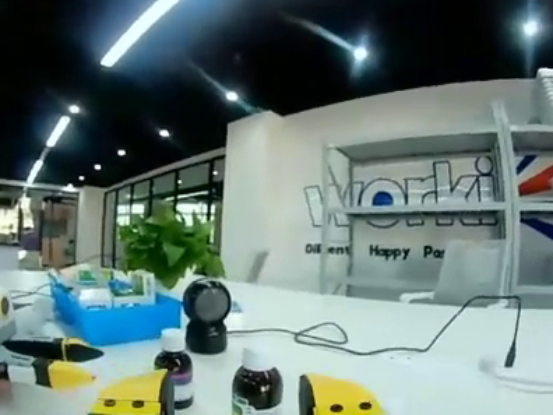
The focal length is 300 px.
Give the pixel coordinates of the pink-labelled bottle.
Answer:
(171,366)

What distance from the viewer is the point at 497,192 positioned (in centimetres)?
197.0

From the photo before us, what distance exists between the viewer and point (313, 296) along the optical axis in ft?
3.628

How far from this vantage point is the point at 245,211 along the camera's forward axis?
3.477m

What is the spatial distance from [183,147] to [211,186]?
0.884 meters

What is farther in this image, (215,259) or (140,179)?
(140,179)

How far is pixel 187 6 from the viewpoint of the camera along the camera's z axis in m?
1.949

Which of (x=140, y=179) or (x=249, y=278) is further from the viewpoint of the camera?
(x=140, y=179)

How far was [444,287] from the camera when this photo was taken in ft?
5.049

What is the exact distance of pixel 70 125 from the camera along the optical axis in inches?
144.62

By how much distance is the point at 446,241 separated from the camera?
7.449ft

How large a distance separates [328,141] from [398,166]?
74.1 centimetres

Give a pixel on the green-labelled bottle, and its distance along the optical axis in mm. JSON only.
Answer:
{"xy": [256, 407], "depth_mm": 215}

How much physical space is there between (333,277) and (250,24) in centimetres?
242.0

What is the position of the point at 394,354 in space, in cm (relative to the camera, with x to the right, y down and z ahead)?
(23.0, 26.9, 47.8)

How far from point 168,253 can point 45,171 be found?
649.9cm

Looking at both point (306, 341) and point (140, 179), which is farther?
point (140, 179)

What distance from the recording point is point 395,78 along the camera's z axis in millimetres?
2722

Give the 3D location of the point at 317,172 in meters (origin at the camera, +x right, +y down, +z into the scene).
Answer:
(0.446, -0.378, 3.163)
